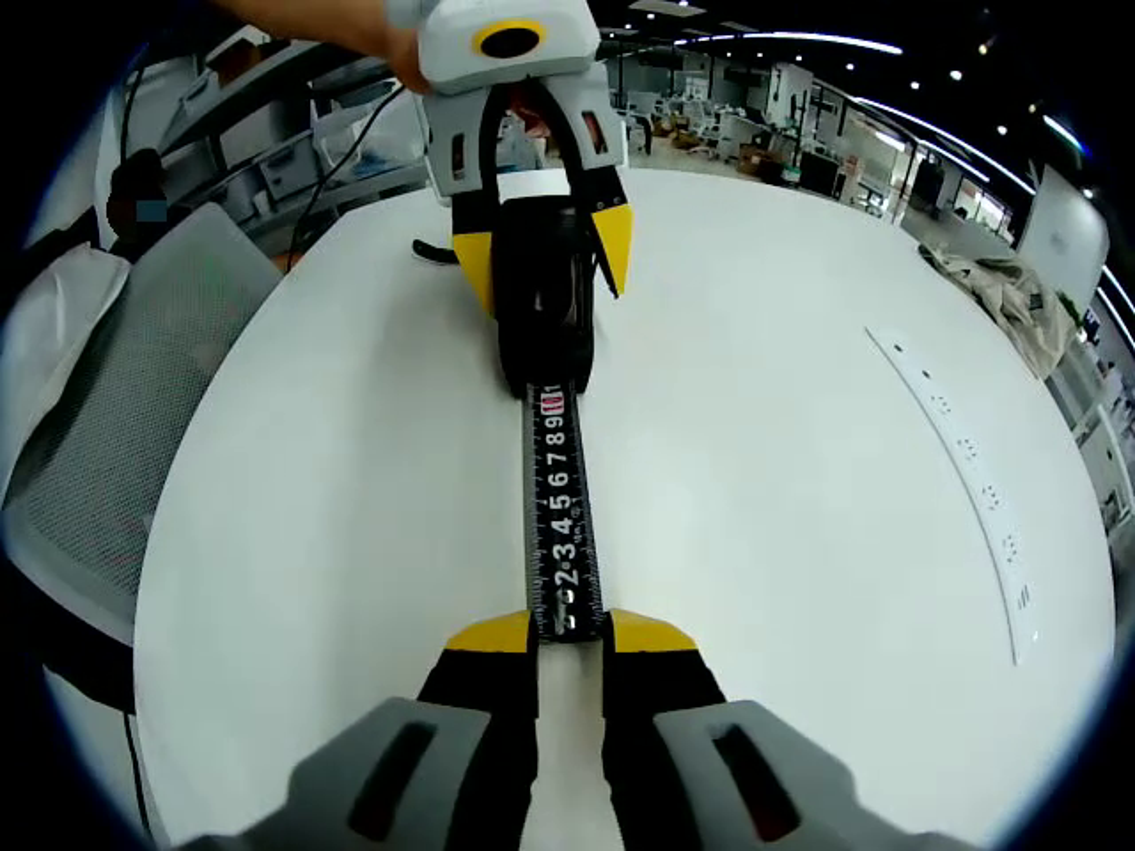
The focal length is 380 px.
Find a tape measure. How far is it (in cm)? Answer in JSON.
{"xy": [564, 594], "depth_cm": 11.8}
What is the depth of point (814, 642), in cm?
11.2
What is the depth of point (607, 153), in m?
0.146
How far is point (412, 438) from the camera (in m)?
0.174
